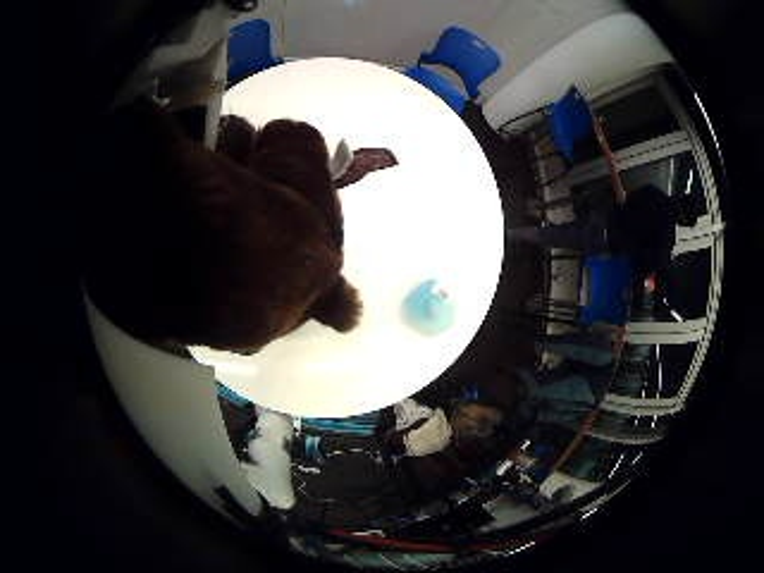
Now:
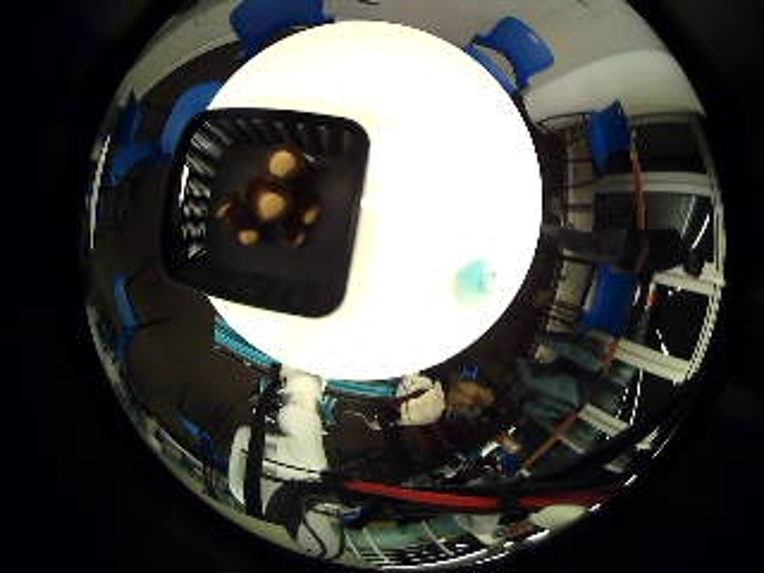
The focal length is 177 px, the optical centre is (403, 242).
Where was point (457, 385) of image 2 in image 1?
[459, 409]
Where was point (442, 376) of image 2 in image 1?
[444, 402]
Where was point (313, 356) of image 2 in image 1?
[275, 395]
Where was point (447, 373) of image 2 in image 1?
[448, 398]
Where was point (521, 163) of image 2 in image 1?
[468, 171]
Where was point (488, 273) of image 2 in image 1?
[435, 295]
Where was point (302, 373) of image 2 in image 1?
[270, 412]
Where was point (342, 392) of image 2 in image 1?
[319, 431]
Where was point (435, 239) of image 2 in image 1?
[376, 268]
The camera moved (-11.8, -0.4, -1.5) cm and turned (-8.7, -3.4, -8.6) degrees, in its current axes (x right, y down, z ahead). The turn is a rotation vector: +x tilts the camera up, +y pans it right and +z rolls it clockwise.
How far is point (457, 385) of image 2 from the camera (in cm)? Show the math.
In image 1: (459, 409)
Lens distortion: too large to triangulate
Estimated depth ≈ 97.8 cm
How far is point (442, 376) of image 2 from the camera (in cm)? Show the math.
In image 1: (444, 402)
Lens distortion: too large to triangulate
Estimated depth ≈ 114.2 cm
